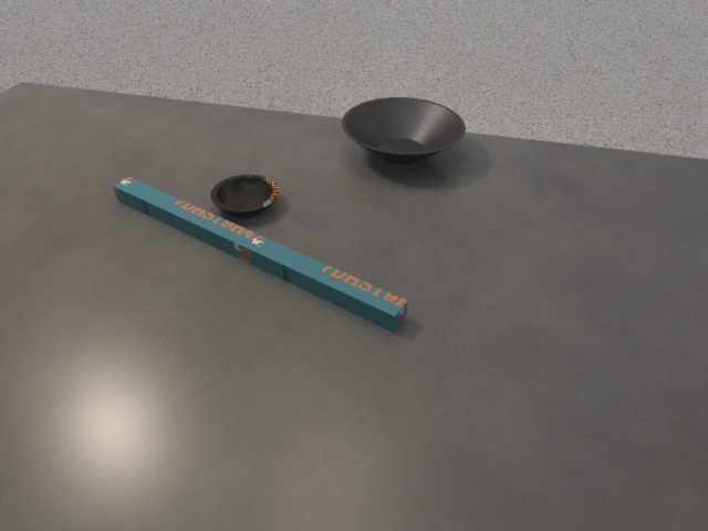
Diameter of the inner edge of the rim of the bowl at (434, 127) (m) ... 0.098
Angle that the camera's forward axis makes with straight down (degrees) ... 49
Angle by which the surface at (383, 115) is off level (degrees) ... 41
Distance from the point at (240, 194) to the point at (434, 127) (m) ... 0.182
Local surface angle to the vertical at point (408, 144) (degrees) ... 89
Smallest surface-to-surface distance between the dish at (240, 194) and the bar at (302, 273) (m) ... 0.010
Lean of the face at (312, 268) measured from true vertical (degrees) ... 90
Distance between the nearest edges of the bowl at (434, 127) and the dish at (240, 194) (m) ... 0.072
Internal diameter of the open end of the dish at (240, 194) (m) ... 0.042
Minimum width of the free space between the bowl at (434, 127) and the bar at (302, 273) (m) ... 0.120
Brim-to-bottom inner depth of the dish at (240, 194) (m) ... 0.009
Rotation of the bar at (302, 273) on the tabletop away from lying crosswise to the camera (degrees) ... 33
